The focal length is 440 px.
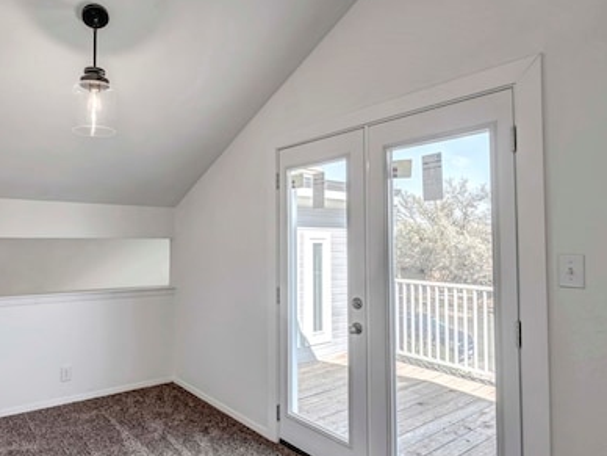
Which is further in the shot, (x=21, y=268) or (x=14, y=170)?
(x=21, y=268)

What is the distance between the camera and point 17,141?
2.68 metres

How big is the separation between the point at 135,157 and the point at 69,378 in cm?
197

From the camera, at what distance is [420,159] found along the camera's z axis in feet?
7.64

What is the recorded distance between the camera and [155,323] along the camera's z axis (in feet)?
13.3

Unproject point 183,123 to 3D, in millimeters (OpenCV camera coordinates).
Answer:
(-872, -754, 3074)

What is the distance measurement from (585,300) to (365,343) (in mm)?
1060

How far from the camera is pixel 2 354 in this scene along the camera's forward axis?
3.15m

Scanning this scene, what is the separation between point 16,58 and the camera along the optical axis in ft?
7.13

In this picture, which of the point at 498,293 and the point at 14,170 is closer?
the point at 498,293

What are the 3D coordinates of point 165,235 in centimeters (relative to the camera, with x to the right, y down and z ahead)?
(-137, 8, 417)

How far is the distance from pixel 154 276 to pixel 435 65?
4699mm

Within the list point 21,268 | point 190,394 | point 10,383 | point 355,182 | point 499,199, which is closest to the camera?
point 499,199

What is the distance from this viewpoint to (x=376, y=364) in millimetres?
2456

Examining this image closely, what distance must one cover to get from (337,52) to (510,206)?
1357mm

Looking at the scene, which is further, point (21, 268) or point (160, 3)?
point (21, 268)

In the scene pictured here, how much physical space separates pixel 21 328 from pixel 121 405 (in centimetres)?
103

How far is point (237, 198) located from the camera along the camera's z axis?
3411 mm

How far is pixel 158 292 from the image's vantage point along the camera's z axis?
4.10 metres

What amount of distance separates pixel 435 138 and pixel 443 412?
4.32 ft

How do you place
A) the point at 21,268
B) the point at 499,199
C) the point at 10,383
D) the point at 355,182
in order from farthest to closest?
the point at 21,268 → the point at 10,383 → the point at 355,182 → the point at 499,199

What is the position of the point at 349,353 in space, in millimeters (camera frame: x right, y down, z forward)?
(245, 720, 2612)

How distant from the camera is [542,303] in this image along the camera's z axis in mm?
1905
